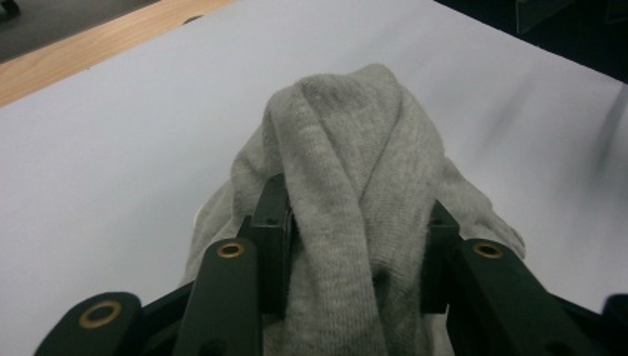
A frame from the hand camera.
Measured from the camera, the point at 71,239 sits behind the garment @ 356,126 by 13 cm.
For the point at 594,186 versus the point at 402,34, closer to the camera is the point at 594,186.
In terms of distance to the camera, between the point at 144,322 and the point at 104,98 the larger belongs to the point at 104,98.
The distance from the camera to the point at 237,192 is 11 cm.
